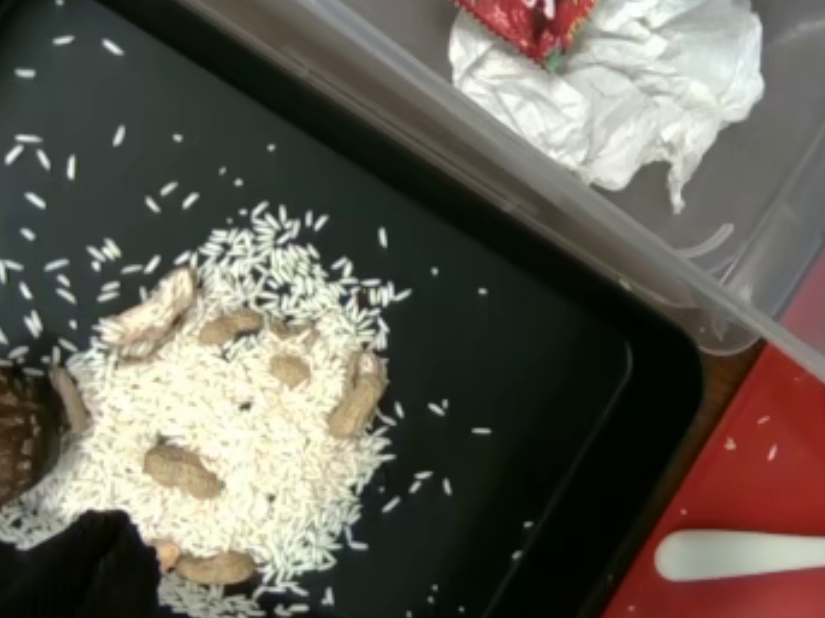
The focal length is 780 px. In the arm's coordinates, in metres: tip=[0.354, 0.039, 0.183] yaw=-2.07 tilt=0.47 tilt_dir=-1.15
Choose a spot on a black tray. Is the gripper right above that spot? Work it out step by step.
Black tray: pixel (530, 345)
Where the gripper would land: (367, 325)
Offset right in the image ≈ 0.061 m
Offset up in the image ≈ -0.010 m
Image right, in the arm's axes = (cos(yaw), sin(yaw)) = (cos(-2.07), sin(-2.07)) = (-0.479, -0.878)
Image up, in the arm's axes = (-sin(yaw), cos(yaw)) = (0.878, -0.479)
Move = offset right × image right + offset up × image up = 0.061 × (-0.479, -0.878) + (-0.010) × (0.878, -0.479) = (-0.038, -0.049) m
Target = tip + move = (0.354, 0.039) + (-0.038, -0.049) = (0.316, -0.010) m
Length of the move = √((-0.038)² + (-0.049)²) = 0.062 m
Lined up (within 0.02 m)? 0.062 ≥ 0.02, so no
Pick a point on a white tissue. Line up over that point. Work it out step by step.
White tissue: pixel (657, 82)
Where the gripper would land: (367, 325)
Offset right in the image ≈ 0.102 m
Offset up in the image ≈ 0.088 m
Image right, in the arm's axes = (cos(yaw), sin(yaw)) = (cos(-2.07), sin(-2.07)) = (-0.479, -0.878)
Image up, in the arm's axes = (-sin(yaw), cos(yaw)) = (0.878, -0.479)
Move = offset right × image right + offset up × image up = 0.102 × (-0.479, -0.878) + 0.088 × (0.878, -0.479) = (0.028, -0.132) m
Target = tip + move = (0.354, 0.039) + (0.028, -0.132) = (0.382, -0.093) m
Length of the move = √(0.028² + (-0.132)²) = 0.135 m
Lined up to begin with (within 0.02 m)? 0.135 ≥ 0.02, so no
